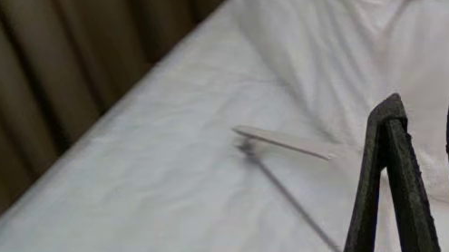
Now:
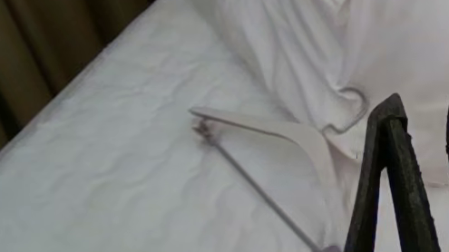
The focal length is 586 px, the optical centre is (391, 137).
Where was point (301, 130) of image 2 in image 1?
[341, 152]
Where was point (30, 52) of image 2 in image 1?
[81, 68]
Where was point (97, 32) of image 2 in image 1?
[145, 53]
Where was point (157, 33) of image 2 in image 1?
[204, 53]
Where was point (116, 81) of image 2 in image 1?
[165, 99]
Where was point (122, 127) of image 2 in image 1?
[170, 143]
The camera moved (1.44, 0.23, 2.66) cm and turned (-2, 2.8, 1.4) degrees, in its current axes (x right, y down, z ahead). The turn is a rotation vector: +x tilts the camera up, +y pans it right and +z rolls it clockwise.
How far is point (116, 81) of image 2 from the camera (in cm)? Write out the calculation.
Same point in image 1: (165, 99)
Lens distortion: small
Without the rotation = (165, 99) rotated by (2, -2.8, -1.4) degrees = (130, 83)
Parallax in x = 130 - 116 = 14 px
Pixels from centre = 130 - 391 = -261 px
Depth = (focal length * move right - pixels from centre * move ahead) / parallax = (586 * 1.44 - (-261) * 2.66) / 14 = (843.84 - (-694.26)) / 14 = 1538.1 / 14 = 109.9 cm
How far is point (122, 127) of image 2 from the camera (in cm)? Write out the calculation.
Same point in image 1: (170, 143)
Lens distortion: small
Without the rotation = (170, 143) rotated by (2, -2.8, -1.4) degrees = (137, 128)
Parallax in x = 137 - 122 = 15 px
Pixels from centre = 137 - 391 = -254 px
Depth = (focal length * move right - pixels from centre * move ahead) / parallax = (586 * 1.44 - (-254) * 2.66) / 15 = (843.84 - (-675.64)) / 15 = 1519.48 / 15 = 101.3 cm
